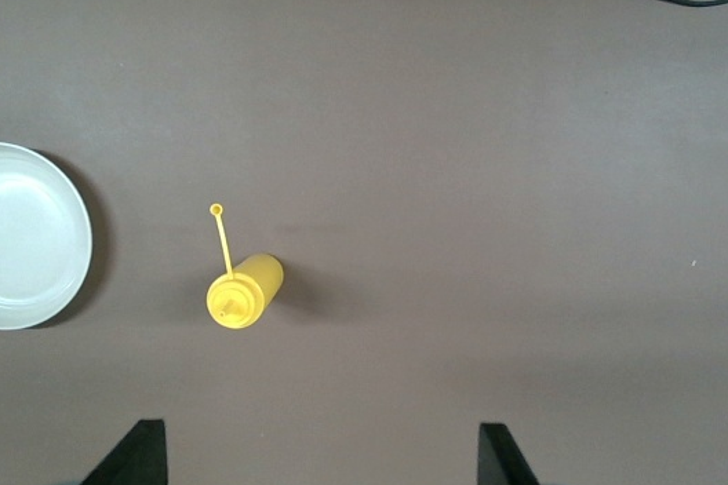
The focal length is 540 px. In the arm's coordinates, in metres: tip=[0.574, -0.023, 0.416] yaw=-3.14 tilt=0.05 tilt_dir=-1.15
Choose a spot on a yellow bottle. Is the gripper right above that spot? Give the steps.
Yellow bottle: pixel (240, 294)
Where the gripper would land: (356, 269)
Offset right in the picture ≈ -0.091 m
Offset up in the picture ≈ -0.001 m
Picture right, in the arm's axes = (cos(yaw), sin(yaw)) = (cos(-3.14), sin(-3.14)) = (-1.000, -0.002)
Picture up, in the arm's axes = (-sin(yaw), cos(yaw)) = (0.002, -1.000)
Move = offset right × picture right + offset up × picture up = -0.091 × (-1.000, -0.002) + (-0.001) × (0.002, -1.000) = (0.091, 0.001) m
Target = tip + move = (0.574, -0.023) + (0.091, 0.001) = (0.665, -0.022) m
Length of the move = √(0.091² + 0.001²) = 0.091 m
Lined up (within 0.02 m)? 0.091 ≥ 0.02, so no
